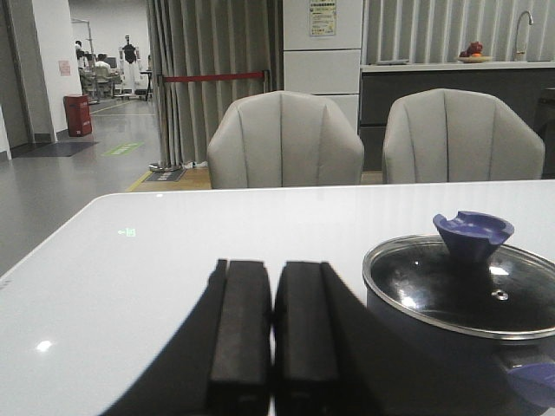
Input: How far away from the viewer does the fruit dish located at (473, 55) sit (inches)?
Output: I'd estimate 129.4 inches.
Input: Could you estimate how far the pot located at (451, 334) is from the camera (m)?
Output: The pot located at (451, 334) sits about 0.300 meters away.
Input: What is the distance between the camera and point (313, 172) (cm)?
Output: 135.8 centimeters, roughly.
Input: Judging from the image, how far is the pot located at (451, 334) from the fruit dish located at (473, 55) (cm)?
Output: My estimate is 347.6 centimeters.
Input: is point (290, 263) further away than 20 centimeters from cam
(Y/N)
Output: N
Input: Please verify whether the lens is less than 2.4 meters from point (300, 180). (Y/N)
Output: Y
